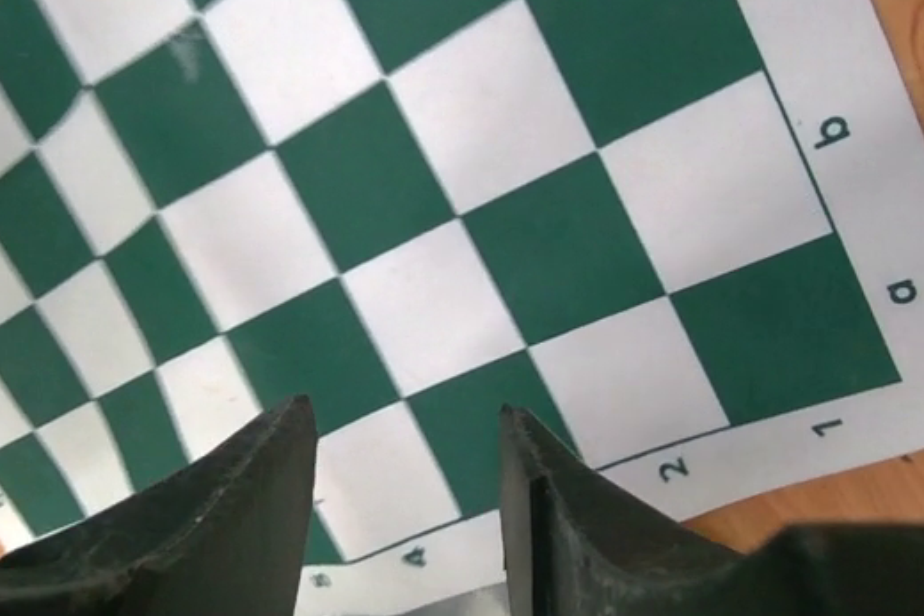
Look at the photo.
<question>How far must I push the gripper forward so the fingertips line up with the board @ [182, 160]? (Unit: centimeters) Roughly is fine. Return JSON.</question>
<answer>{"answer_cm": 9}</answer>
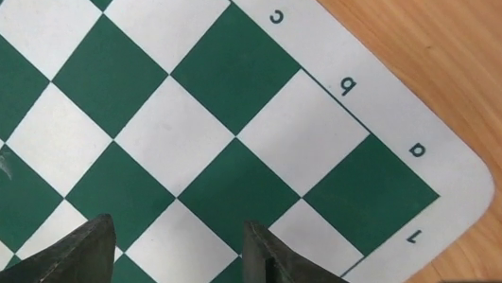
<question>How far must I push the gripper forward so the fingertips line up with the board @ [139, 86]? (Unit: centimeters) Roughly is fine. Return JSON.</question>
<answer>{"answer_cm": 5}</answer>
